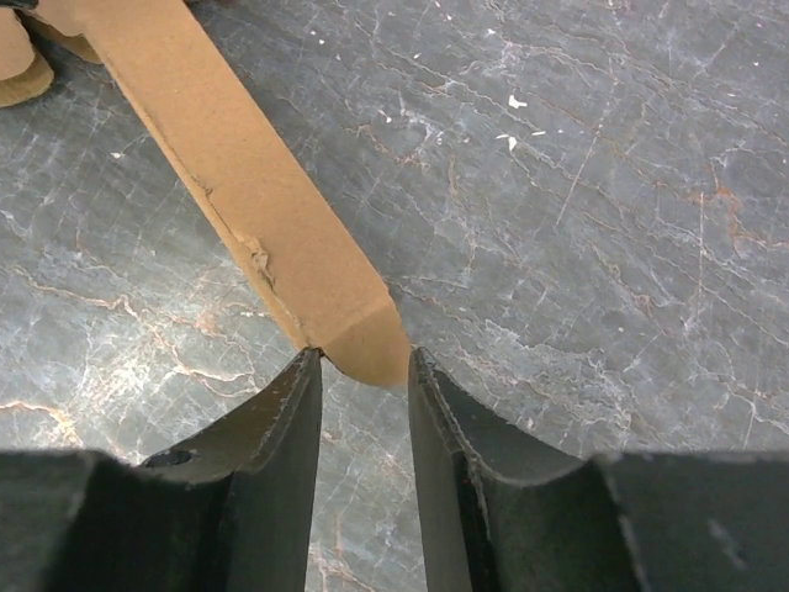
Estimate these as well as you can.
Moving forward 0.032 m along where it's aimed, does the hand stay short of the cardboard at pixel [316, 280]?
no
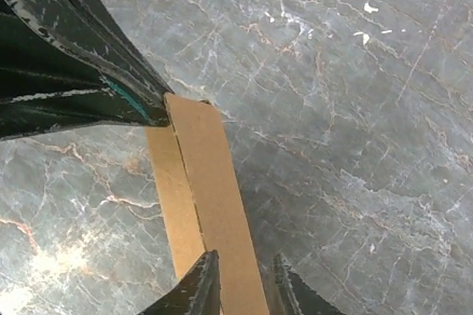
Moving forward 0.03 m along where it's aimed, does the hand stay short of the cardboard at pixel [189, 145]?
yes
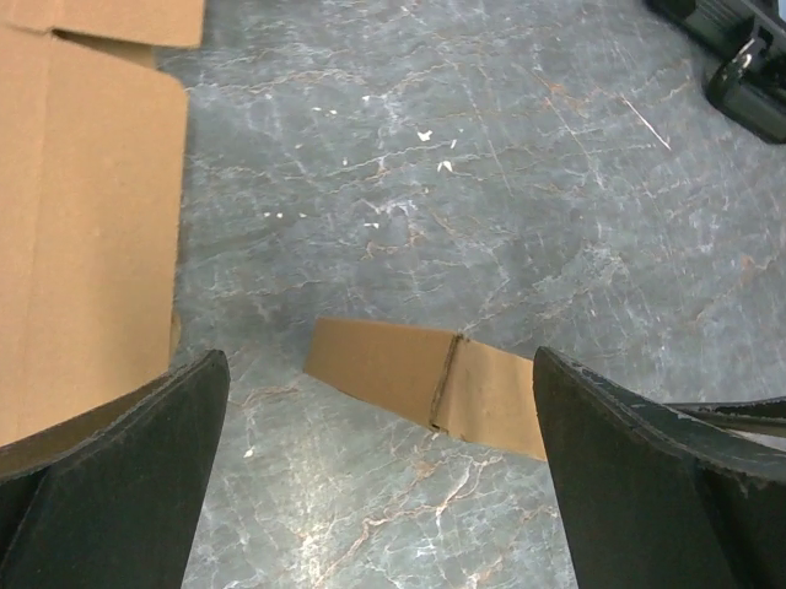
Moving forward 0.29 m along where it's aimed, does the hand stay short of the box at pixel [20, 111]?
no
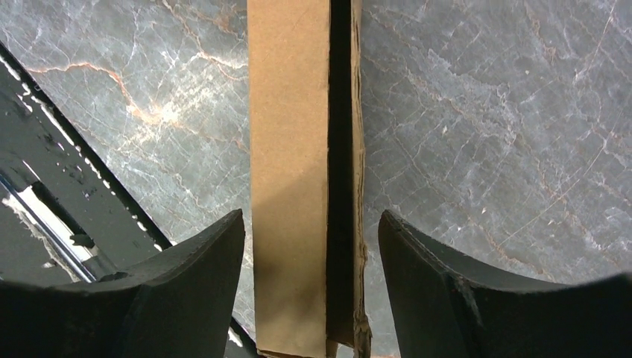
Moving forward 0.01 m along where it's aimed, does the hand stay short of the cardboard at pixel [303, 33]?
yes
